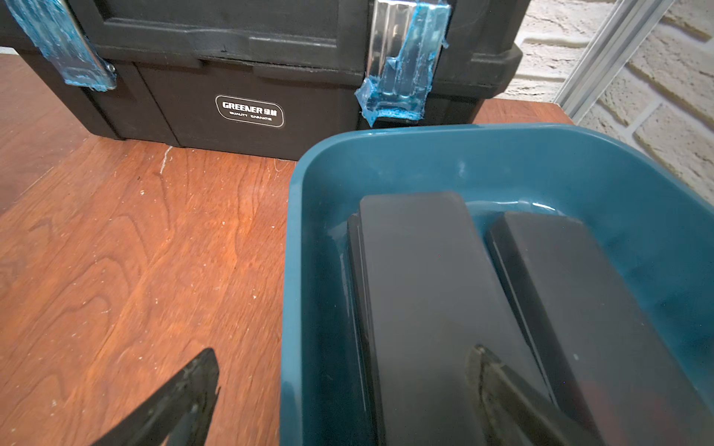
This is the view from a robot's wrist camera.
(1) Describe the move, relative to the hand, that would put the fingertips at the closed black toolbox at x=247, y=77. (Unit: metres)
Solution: left 0.074 m / up 0.093 m / forward 0.149 m
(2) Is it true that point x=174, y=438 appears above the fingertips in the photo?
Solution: no
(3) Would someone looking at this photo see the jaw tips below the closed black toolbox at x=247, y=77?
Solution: yes
